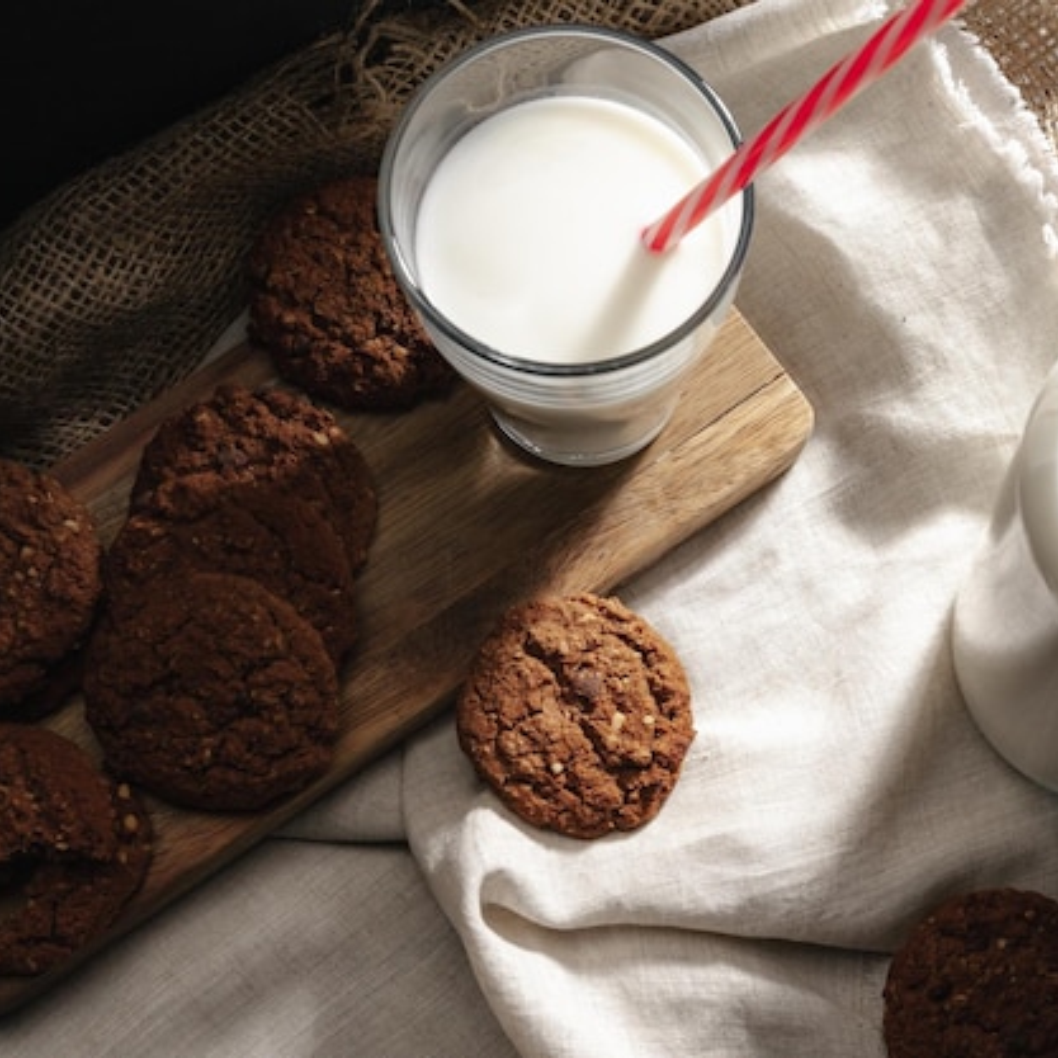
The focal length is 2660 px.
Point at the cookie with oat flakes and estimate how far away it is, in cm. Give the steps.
Location: (577, 716)
Opposite edges: (523, 605), (633, 828)
Apparent span = sqrt((633 - 523)^2 + (828 - 605)^2) = 249 px
Physical span: about 6.0 cm
Depth = focal length * physical span / apparent span = 2660 * 6.0 / 249 = 64.1 cm
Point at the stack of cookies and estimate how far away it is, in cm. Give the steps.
Location: (232, 600)
Opposite edges: (191, 803), (277, 391)
Apparent span = sqrt((277 - 191)^2 + (803 - 391)^2) = 421 px
Physical span: about 10.1 cm
Depth = focal length * physical span / apparent span = 2660 * 10.1 / 421 = 63.8 cm
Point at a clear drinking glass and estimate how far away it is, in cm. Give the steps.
Location: (582, 381)
Opposite edges: (536, 31), (597, 463)
Apparent span = sqrt((597 - 536)^2 + (463 - 31)^2) = 436 px
Physical span: about 10.3 cm
Depth = focal length * physical span / apparent span = 2660 * 10.3 / 436 = 62.8 cm
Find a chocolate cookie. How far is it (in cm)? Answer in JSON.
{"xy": [19, 838], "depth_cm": 62.7}
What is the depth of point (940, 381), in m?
0.68
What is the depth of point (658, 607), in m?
0.67
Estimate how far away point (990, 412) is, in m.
0.67
